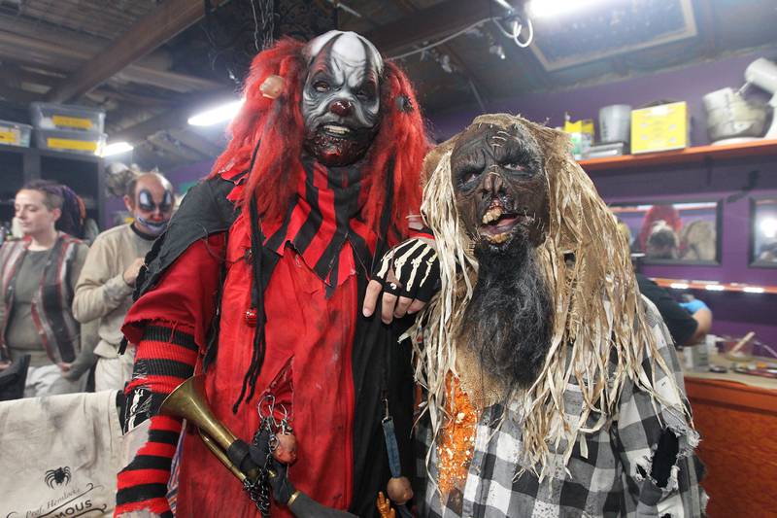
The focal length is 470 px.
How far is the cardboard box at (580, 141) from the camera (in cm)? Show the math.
Edges: (578, 120), (578, 160)
Actual span ~ 28.1 cm
Span in pixels = 160 - 120 = 40 px
Depth = focal length * actual span / span in pixels = 470 * 28.1 / 40 = 330.2 cm
